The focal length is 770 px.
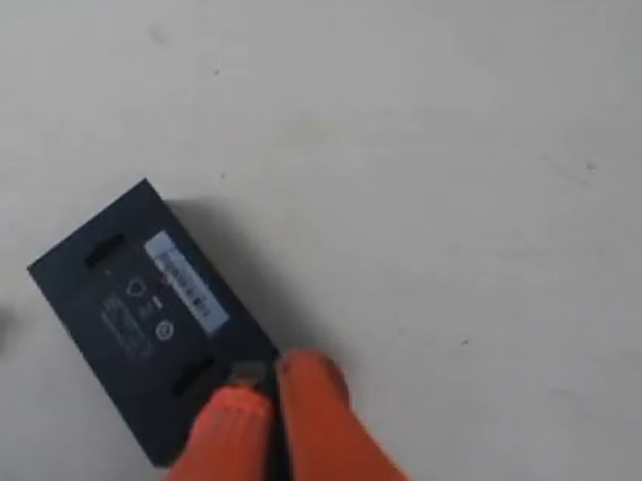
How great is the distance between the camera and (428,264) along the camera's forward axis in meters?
0.286

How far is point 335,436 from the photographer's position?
0.091 m

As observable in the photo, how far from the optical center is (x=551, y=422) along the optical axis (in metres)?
0.266

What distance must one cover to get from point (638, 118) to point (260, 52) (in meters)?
0.148

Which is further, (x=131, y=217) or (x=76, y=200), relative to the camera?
(x=76, y=200)

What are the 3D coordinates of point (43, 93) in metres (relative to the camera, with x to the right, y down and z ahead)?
(-0.118, -0.063, 0.322)

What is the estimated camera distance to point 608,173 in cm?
29.2

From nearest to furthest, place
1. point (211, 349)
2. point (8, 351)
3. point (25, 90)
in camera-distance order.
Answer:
point (211, 349) < point (8, 351) < point (25, 90)

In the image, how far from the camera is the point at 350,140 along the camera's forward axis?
30.4 centimetres

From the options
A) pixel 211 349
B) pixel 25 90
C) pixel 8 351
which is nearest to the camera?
pixel 211 349

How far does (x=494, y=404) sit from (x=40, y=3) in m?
0.254

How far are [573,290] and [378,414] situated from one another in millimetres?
81

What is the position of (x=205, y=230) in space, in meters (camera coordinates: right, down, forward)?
(-0.045, -0.004, 0.296)

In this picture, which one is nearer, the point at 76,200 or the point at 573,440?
the point at 573,440

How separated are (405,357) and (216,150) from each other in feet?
0.359

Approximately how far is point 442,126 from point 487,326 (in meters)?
0.079

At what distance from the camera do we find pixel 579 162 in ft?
0.964

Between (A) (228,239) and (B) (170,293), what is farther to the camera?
(A) (228,239)

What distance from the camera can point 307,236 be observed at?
0.292 metres

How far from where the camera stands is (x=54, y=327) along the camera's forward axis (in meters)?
0.288

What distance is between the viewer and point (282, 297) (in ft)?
0.935

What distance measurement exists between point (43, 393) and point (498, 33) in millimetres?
224

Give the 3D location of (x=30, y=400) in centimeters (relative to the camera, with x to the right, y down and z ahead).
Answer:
(-10.6, 5.8, 28.0)
